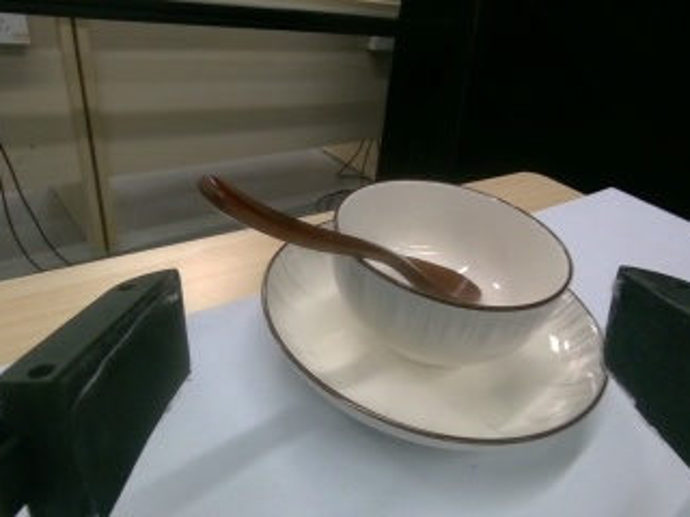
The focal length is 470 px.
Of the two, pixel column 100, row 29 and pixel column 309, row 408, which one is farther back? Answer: pixel column 100, row 29
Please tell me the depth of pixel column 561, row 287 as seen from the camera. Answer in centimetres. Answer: 20.0
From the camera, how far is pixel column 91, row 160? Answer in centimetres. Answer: 123.6
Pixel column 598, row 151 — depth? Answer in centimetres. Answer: 115.8
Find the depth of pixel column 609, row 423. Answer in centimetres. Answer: 23.5
